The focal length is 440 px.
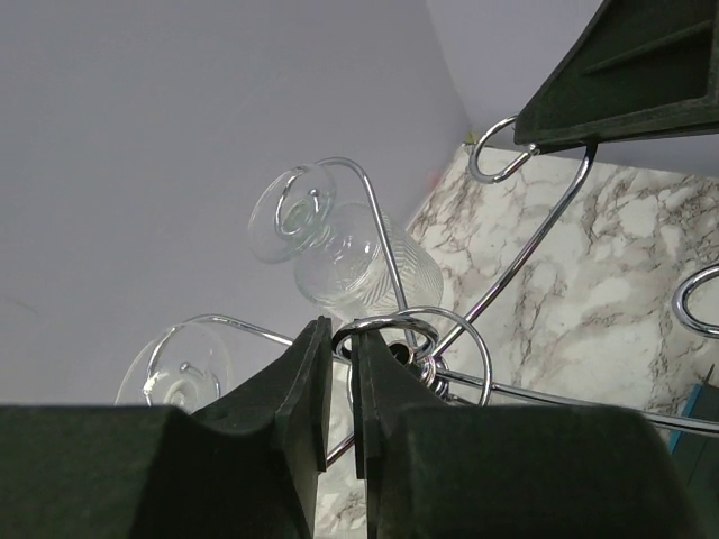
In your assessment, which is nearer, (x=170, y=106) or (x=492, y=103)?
(x=170, y=106)

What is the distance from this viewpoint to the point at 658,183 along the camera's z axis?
0.511 metres

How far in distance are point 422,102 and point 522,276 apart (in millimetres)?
280

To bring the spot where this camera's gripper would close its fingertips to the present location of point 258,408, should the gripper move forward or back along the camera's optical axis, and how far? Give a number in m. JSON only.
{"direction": "back", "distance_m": 0.073}

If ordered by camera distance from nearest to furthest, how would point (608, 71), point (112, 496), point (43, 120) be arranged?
point (112, 496) < point (608, 71) < point (43, 120)

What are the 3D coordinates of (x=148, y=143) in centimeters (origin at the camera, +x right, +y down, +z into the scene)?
(-18.8, -11.6, 38.4)

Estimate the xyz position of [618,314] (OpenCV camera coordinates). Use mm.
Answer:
(266, 42, 455)

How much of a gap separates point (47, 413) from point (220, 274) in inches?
18.07

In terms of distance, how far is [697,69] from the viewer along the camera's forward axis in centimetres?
13.6

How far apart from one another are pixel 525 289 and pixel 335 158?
0.892ft

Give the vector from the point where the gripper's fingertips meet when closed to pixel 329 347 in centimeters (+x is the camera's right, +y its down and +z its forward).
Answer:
(-0.4, 0.4, -0.9)

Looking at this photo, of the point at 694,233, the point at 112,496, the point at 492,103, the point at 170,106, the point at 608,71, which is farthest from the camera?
the point at 492,103

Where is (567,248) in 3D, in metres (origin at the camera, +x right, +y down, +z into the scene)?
(0.243, -0.031, 0.521)

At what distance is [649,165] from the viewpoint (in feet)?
1.743

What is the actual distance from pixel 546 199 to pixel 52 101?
0.533 metres

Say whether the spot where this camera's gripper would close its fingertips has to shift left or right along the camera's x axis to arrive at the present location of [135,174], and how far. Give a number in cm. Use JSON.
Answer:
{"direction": "left", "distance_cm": 19.3}

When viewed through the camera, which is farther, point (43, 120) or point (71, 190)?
point (71, 190)

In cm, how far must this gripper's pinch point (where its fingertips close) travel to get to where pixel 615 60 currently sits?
13.6

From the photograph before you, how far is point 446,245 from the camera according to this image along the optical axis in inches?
23.88

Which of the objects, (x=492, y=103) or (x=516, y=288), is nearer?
(x=516, y=288)

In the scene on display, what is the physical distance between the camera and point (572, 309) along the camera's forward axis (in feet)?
1.576

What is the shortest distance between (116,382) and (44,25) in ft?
1.008

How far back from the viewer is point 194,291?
458mm

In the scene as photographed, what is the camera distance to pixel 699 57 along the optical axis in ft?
0.447

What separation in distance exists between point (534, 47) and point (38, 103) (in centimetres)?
51.1

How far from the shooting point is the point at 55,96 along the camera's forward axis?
329mm

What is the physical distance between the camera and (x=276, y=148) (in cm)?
47.6
